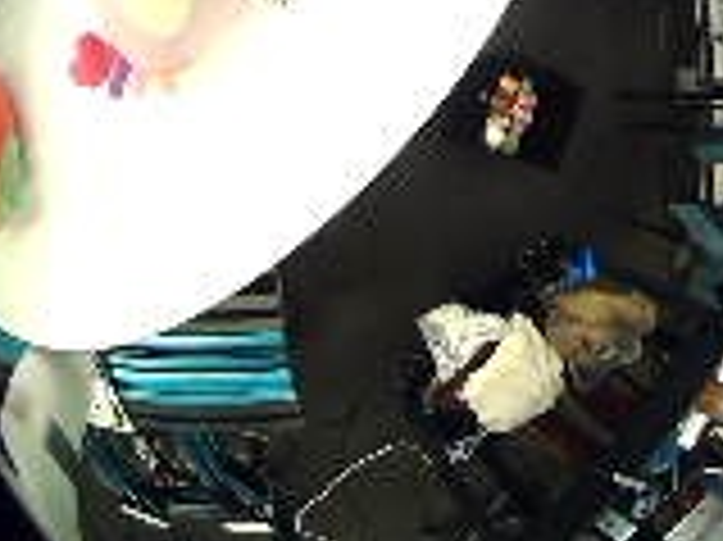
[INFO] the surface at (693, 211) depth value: 27 inches
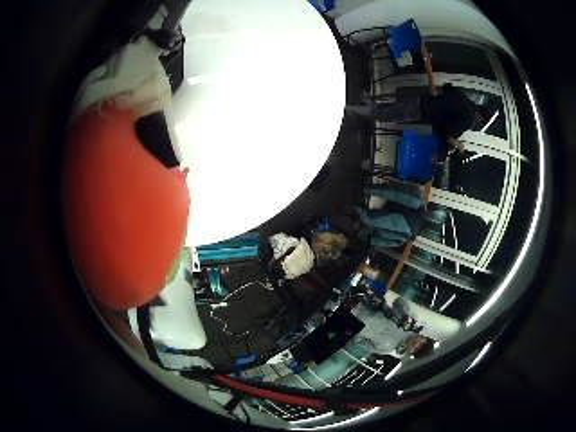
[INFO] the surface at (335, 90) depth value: 18 inches
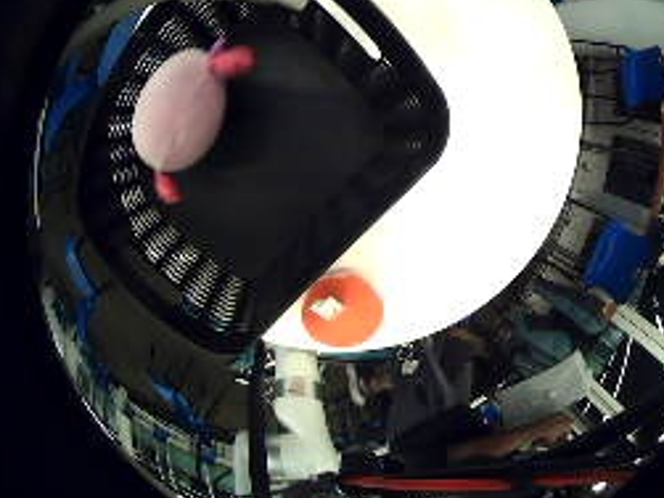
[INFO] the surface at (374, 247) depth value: 12 inches
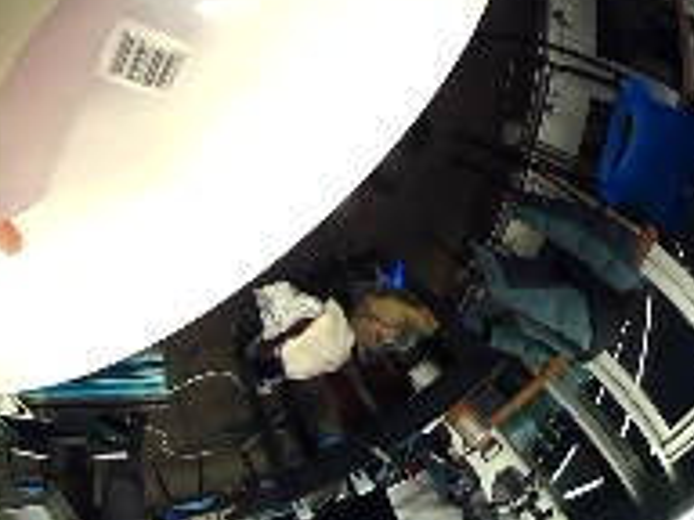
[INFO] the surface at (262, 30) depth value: 4 inches
